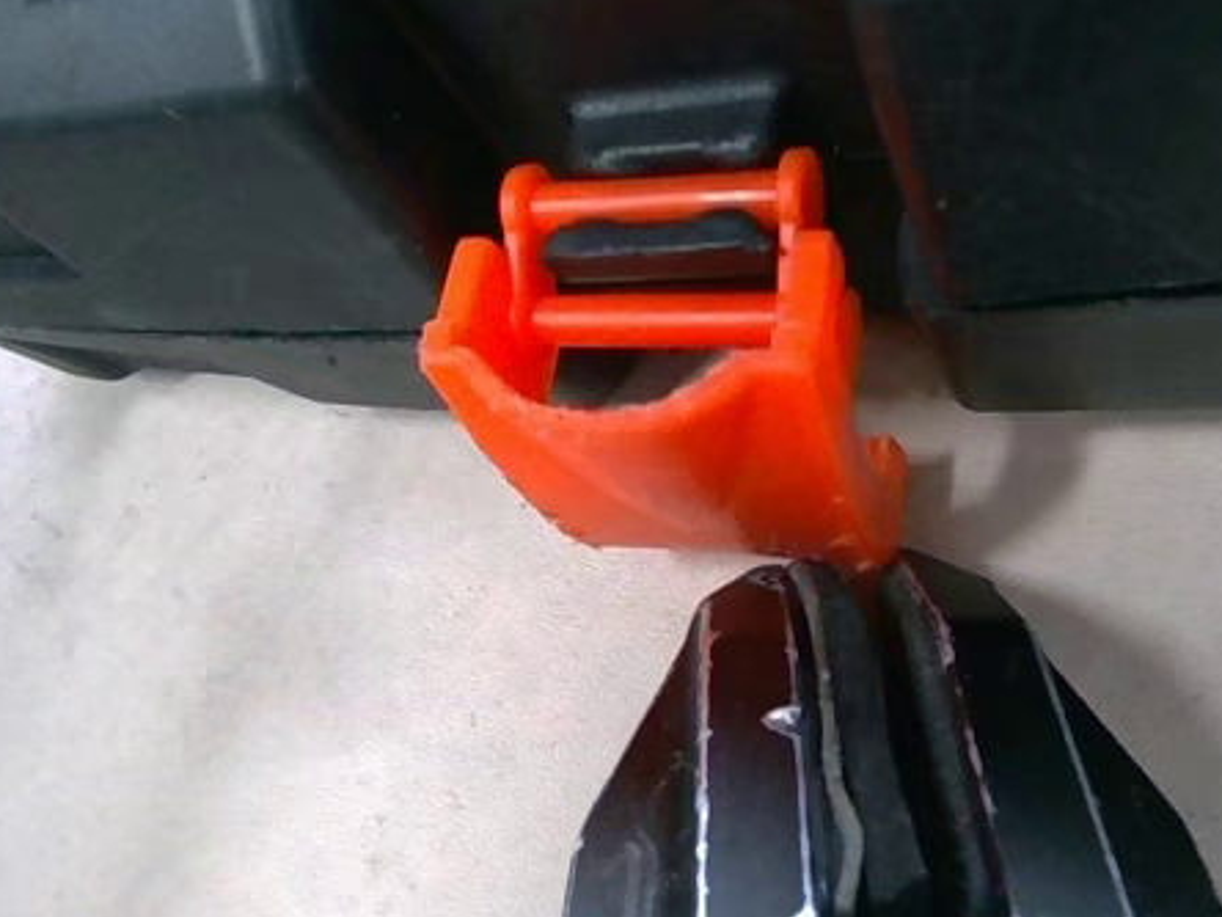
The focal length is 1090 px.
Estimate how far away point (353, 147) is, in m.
0.072
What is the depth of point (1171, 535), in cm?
8.9
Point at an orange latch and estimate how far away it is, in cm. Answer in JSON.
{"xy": [749, 461], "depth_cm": 7.4}
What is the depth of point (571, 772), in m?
0.103
